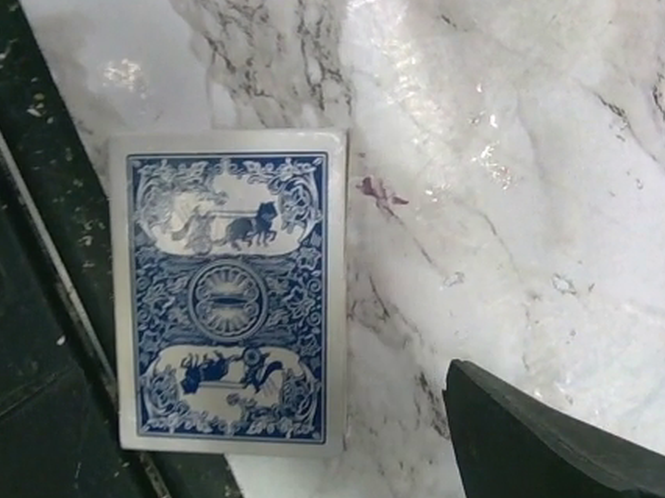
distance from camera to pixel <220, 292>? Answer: Approximately 6.5 inches.
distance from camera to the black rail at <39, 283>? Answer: Approximately 7.5 inches.
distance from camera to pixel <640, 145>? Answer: Approximately 7.0 inches.
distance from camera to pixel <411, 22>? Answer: Approximately 7.1 inches.
